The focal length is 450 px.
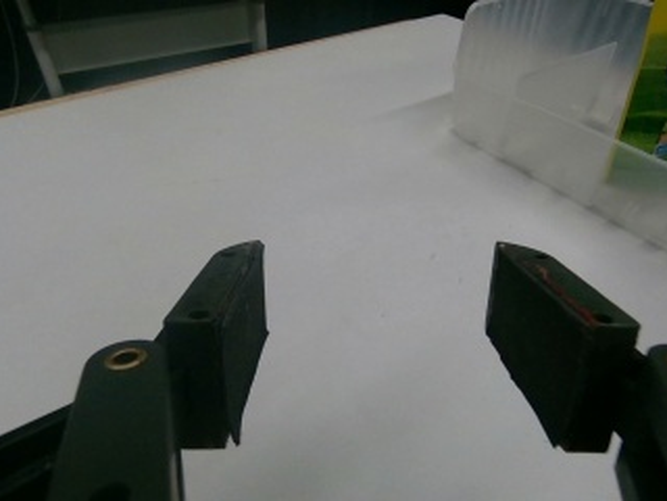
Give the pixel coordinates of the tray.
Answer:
(559, 115)

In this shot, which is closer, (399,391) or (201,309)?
(201,309)

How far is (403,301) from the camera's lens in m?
0.236

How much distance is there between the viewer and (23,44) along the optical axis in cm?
138.1

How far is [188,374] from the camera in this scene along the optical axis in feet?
0.232

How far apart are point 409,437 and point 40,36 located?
5.386 ft

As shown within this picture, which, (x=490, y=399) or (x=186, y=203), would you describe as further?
(x=186, y=203)

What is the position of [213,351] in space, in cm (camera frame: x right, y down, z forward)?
(-1.8, 1.5, 6.9)

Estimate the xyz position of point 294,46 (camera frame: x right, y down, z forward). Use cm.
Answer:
(-4.3, -22.9, 50.8)

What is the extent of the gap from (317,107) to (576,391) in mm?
364

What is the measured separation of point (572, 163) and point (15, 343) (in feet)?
1.088

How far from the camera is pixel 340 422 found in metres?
0.186

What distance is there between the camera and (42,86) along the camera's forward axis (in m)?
1.458

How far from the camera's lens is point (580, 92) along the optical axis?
14.49 inches

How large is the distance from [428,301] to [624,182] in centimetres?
14.7

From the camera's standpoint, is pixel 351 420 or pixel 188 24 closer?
pixel 351 420

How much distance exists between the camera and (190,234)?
268mm

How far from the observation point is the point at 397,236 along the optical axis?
0.897ft
